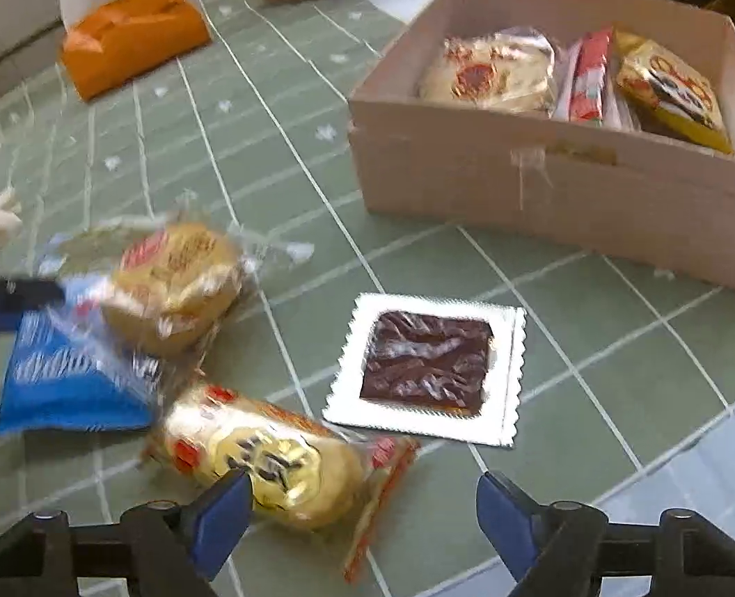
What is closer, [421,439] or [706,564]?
[706,564]

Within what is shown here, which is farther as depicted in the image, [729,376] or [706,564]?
[729,376]

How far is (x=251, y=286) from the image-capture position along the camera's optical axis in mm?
251

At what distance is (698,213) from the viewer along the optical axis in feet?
0.589

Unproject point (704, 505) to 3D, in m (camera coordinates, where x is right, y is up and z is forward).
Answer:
(0.122, -0.070, 0.147)

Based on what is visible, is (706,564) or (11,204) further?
(11,204)

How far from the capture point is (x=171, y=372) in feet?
0.665

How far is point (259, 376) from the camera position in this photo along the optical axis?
0.710 feet

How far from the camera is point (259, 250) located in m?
0.266

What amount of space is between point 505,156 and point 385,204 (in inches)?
2.85

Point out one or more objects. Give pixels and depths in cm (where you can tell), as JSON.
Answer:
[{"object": "clear-wrapped golden bun", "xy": [175, 284]}, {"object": "orange tissue pouch", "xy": [133, 37], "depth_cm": 44.9}, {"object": "gold-and-red wrapped snack cake", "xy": [257, 465]}, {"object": "dark brown square window", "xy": [429, 367]}, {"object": "green grid-patterned tablecloth", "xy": [425, 250], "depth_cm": 24.3}, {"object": "open pink cardboard box", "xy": [564, 186], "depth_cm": 20.3}]

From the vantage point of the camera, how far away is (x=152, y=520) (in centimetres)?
8.4

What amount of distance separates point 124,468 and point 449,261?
17.2cm

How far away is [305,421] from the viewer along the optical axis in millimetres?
176

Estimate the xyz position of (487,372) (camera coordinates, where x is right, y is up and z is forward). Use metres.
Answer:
(0.047, -0.028, 0.197)

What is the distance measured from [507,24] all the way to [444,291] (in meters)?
0.231

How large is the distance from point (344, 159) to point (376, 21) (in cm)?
22.3

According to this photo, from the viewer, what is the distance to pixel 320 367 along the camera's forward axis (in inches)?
8.40
